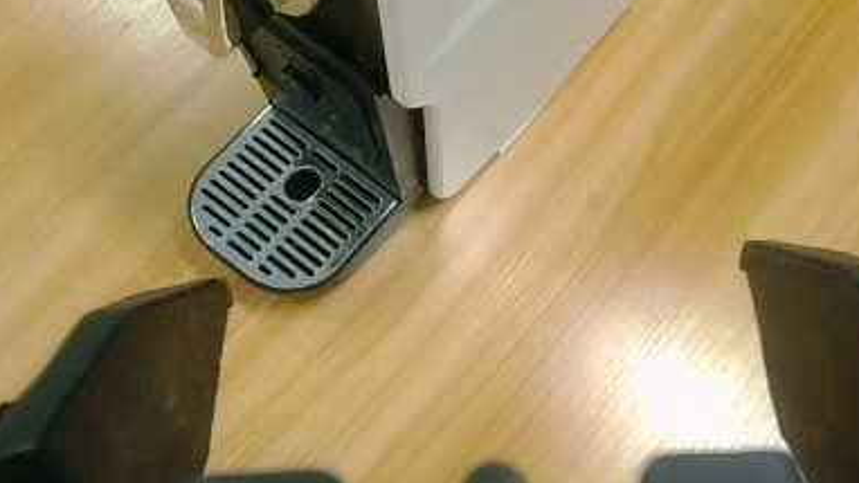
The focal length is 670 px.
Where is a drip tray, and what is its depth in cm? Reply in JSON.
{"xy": [284, 207], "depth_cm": 32.2}
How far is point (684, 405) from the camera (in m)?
0.334
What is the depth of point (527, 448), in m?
0.324
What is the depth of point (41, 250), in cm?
33.4
